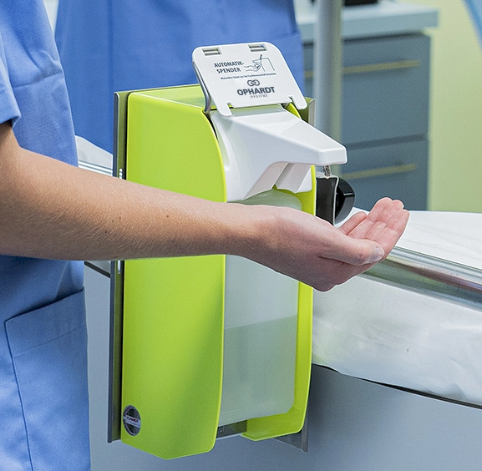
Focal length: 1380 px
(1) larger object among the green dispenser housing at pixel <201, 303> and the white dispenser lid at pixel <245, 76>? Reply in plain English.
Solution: I think the green dispenser housing.
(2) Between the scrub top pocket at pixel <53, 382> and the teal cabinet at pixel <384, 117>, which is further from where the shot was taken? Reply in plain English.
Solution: The teal cabinet is farther.
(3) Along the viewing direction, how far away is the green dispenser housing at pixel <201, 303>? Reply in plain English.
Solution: Close to 1129 mm.
